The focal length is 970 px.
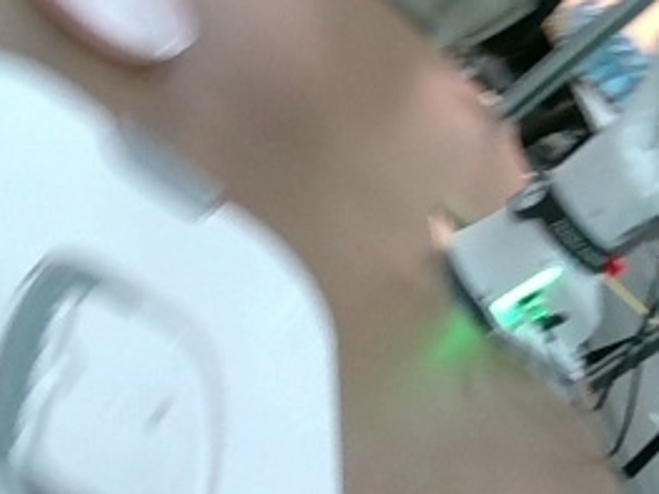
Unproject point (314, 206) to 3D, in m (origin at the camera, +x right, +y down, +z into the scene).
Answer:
(-0.015, -0.040, 0.977)

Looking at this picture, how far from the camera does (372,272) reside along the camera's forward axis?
98.3 centimetres

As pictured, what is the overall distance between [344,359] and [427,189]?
1.591 ft

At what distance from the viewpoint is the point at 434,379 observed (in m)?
0.93

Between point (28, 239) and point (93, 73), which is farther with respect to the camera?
point (93, 73)

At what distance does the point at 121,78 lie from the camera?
2.803 feet

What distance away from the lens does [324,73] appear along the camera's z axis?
126.0 centimetres

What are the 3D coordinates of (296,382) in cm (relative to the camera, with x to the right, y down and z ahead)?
(-1.5, 6.4, 45.5)

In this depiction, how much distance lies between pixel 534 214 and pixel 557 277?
77 millimetres

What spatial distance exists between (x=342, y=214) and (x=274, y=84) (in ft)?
0.64

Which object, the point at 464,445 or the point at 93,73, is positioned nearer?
the point at 93,73

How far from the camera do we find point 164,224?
455mm

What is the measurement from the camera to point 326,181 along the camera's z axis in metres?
1.05

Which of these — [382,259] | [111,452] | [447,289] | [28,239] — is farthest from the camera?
[447,289]

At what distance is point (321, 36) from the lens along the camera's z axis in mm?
1350

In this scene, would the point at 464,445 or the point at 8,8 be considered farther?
the point at 464,445

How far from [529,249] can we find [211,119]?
384 mm

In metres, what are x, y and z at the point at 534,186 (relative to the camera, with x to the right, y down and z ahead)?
(0.237, -0.069, 1.121)

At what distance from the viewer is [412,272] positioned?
3.483 feet

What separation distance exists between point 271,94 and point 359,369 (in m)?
0.38

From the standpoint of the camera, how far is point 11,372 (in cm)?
33.5

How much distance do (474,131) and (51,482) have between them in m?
1.38

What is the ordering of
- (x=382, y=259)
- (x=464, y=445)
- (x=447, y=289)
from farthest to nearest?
(x=447, y=289), (x=382, y=259), (x=464, y=445)
